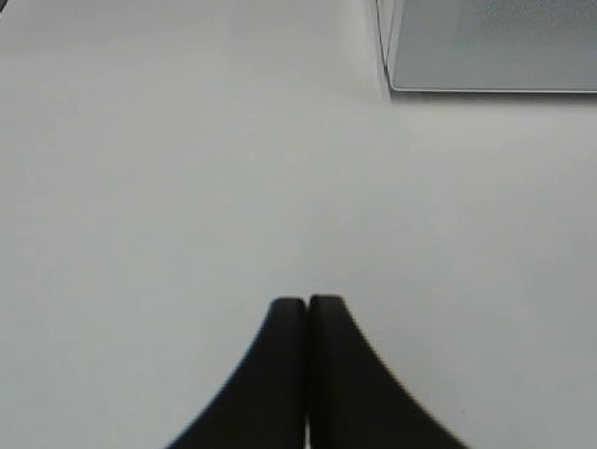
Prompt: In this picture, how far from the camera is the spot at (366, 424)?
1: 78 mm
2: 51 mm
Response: 1

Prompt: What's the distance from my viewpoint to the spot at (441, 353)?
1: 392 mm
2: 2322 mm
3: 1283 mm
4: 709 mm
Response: 1

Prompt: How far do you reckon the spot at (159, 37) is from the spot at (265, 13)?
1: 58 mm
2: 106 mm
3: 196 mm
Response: 2

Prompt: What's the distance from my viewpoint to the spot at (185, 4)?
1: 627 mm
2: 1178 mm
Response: 1

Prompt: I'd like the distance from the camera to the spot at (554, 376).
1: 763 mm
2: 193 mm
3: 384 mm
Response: 3

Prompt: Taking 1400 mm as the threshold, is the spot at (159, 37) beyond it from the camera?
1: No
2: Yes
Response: 1

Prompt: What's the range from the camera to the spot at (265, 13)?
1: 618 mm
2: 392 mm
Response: 1

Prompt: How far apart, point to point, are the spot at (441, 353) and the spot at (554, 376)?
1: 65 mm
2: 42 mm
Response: 1

